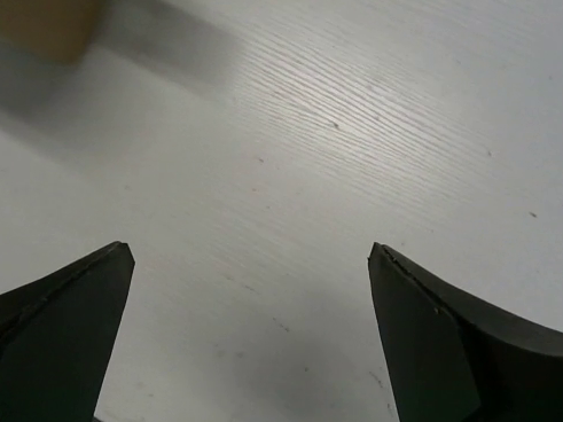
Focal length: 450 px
- From the camera, how far is the spot at pixel (430, 202)? No need to be exact.
- About 33 cm.
- Please report the distance between the lens and the spot at pixel (193, 132). No need to be exact.
- About 35 cm.
- Find the distance between the spot at pixel (256, 325) and the camera. No need to be exact.
- About 34 cm.
- Relative to the camera, is the spot at pixel (51, 328) farther off than the spot at pixel (161, 69)? Write 1 for yes and 0 for no.
- 0
- What is the depth value of the spot at pixel (470, 140)? No need to be exact.
- About 32 cm.
- How much distance separates the camera from the spot at pixel (138, 337)? No need to be exact.
- About 36 cm.
